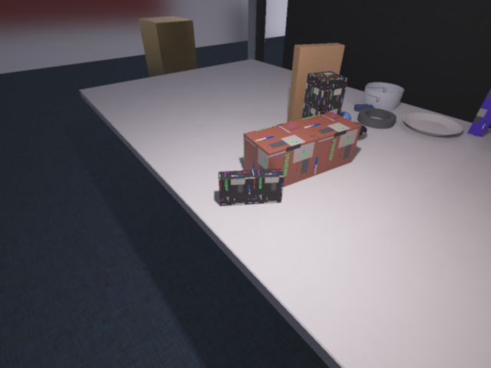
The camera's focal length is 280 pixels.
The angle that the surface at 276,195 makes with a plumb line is 0°.
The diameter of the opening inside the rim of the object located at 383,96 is 12.5 cm.
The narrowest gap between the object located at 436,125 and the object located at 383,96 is 7.0 cm.
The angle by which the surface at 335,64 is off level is 90°.
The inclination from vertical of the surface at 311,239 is 90°.
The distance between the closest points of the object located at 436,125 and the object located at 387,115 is 2.0 cm.
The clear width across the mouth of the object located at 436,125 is 15.6 cm.
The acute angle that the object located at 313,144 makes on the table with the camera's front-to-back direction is 60°.
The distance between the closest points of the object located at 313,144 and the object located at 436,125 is 28.8 cm.
